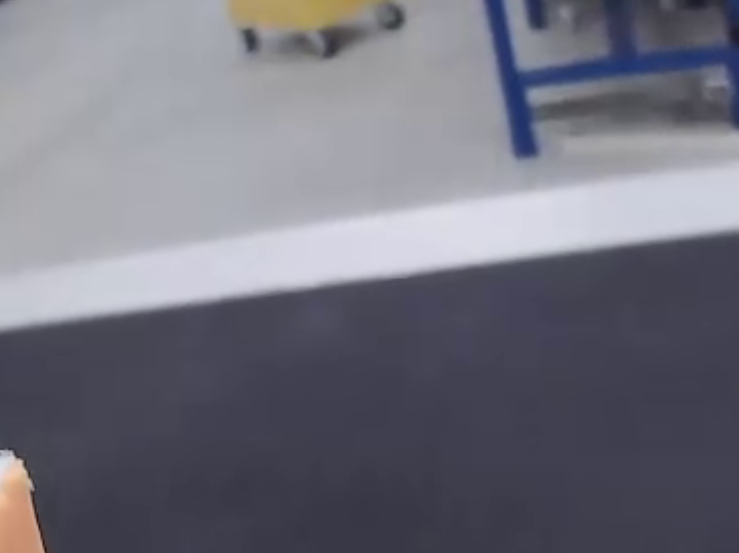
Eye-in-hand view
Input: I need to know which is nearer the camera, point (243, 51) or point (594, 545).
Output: point (594, 545)
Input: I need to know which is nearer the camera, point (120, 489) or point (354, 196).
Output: point (120, 489)
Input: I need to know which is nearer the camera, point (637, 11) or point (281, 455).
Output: point (281, 455)
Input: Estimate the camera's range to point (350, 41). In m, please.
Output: 4.45
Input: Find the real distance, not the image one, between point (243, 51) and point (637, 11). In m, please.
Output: 1.66
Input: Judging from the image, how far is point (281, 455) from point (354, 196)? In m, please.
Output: 2.29
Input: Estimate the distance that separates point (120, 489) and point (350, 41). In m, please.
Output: 3.79
